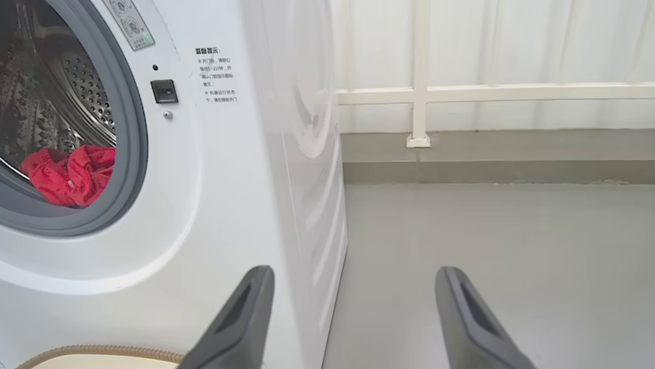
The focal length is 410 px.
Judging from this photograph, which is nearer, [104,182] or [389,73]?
[104,182]

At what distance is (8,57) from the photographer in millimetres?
767

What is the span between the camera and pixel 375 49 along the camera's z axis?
4.458ft

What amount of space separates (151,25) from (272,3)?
116 millimetres

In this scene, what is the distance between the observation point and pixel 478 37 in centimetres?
127.7

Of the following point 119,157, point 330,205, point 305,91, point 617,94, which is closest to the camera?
point 119,157

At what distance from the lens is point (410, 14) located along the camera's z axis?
1.300 meters

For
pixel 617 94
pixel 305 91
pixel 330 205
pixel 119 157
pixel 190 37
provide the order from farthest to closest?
pixel 617 94 > pixel 330 205 > pixel 305 91 > pixel 119 157 > pixel 190 37

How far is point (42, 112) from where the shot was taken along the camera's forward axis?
0.792m

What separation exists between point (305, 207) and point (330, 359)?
30.0 cm

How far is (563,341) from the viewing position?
0.657 meters

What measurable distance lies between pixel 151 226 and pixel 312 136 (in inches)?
9.69

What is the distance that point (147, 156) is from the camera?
1.498 ft

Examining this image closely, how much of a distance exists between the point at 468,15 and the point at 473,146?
1.255 feet

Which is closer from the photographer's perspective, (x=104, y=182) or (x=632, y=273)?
(x=104, y=182)

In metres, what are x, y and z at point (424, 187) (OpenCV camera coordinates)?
(0.298, 0.012, 1.250)

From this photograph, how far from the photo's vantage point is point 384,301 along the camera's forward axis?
80.1 cm

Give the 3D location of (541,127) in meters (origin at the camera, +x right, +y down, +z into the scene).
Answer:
(0.730, -0.191, 1.403)

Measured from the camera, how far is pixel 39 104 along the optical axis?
79.3 centimetres

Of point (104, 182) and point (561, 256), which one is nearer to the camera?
point (104, 182)

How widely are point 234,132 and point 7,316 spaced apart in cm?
49.2

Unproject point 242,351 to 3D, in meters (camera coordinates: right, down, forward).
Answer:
(-0.017, 0.034, 0.080)

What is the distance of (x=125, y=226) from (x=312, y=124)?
279mm
